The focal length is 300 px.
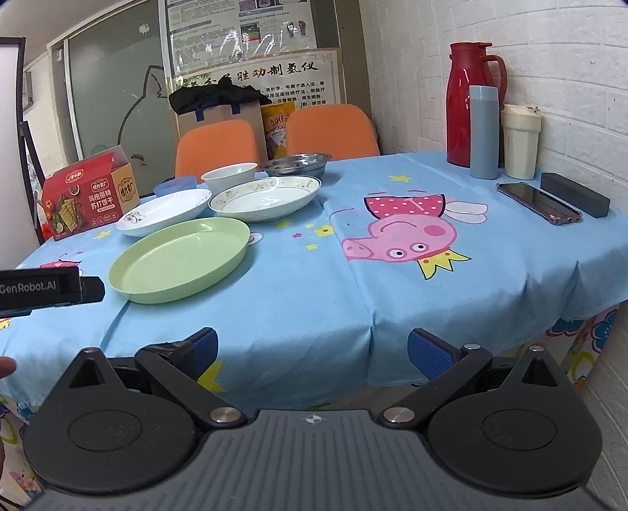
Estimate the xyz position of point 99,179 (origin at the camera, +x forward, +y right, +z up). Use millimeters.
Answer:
(493, -454, 162)

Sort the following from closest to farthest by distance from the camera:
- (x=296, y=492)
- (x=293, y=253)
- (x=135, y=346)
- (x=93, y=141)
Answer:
(x=296, y=492) < (x=135, y=346) < (x=293, y=253) < (x=93, y=141)

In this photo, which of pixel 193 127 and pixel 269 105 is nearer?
pixel 193 127

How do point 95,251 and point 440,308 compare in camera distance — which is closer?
point 440,308

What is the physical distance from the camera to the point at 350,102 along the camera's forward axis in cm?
145.1

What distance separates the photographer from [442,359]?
0.097 metres

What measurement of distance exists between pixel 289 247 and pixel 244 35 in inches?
58.48

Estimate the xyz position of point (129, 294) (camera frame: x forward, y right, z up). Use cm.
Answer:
(24.8, -18.1, -3.7)

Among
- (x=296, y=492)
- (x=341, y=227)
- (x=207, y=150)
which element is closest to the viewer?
(x=296, y=492)

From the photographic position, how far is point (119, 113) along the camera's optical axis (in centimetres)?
131.6

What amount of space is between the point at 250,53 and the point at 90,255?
137.3 cm

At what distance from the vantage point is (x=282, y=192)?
19.39 inches

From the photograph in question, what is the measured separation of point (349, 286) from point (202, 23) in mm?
1662

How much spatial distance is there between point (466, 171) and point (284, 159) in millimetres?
391

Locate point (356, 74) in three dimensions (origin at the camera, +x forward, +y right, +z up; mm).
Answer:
(1373, 225, 976)

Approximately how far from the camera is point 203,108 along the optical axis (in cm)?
121.0

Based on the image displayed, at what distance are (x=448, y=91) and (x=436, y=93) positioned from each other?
0.306 meters

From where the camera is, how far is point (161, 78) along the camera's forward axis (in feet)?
4.156

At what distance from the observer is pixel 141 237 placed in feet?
1.390

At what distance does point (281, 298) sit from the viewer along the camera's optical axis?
0.812ft

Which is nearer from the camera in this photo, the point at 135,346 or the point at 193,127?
the point at 135,346

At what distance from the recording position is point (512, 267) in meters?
0.237

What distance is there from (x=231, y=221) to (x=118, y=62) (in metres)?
1.687
